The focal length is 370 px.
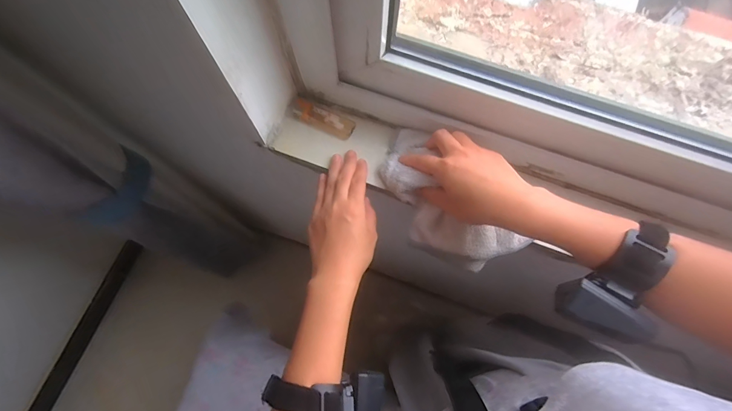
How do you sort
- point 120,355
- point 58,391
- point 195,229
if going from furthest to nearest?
1. point 120,355
2. point 58,391
3. point 195,229

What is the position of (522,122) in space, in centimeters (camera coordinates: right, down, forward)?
(17.0, -9.0, 39.6)

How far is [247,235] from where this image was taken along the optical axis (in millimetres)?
1172

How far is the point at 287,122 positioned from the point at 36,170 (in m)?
0.327

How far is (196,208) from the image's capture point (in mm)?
886

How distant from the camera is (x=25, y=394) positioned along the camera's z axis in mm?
1020

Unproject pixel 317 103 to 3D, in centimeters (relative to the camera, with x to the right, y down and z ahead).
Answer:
(-6.1, -12.9, 46.3)

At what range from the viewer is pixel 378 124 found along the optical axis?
0.460 meters

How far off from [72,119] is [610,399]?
64.1cm

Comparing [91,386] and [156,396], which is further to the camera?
[156,396]

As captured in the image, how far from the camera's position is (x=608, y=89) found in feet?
1.651

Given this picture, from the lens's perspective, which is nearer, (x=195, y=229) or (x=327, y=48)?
(x=327, y=48)

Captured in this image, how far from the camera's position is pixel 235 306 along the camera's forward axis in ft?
3.212

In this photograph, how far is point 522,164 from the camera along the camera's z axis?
437 millimetres

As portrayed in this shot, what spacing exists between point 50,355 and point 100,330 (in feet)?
0.555

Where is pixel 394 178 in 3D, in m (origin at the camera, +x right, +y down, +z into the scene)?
(0.032, -0.030, 0.408)

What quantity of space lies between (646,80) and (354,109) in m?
0.409

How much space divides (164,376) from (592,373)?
157.6cm

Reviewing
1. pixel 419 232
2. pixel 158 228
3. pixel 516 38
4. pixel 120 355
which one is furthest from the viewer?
pixel 120 355

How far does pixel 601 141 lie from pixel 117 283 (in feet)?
4.757

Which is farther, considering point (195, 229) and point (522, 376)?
point (195, 229)

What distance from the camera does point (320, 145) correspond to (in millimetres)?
453

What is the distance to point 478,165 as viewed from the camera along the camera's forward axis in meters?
0.345
